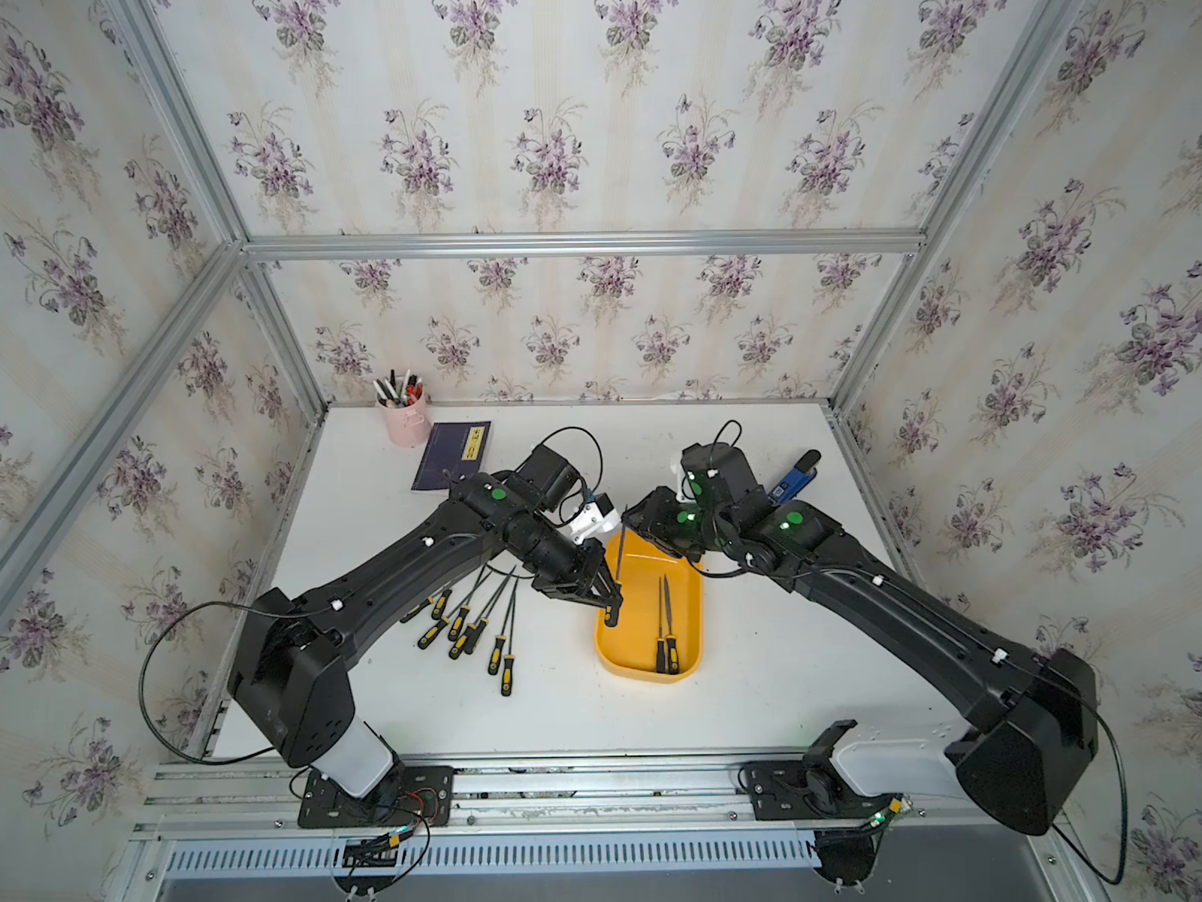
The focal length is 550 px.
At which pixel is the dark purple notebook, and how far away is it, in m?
(469, 438), 1.144 m
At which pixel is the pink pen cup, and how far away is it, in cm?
(404, 403), 105.6 cm
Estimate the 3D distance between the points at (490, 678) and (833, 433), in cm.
88.6
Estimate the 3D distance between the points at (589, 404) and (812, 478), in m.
0.50
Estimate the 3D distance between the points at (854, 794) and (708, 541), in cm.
33.6
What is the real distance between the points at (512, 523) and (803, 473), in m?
0.72
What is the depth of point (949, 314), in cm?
94.9
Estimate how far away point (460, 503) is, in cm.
56.1
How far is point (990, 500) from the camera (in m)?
0.87
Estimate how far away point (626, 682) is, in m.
0.85
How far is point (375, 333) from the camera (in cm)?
111.3
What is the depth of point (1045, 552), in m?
0.78
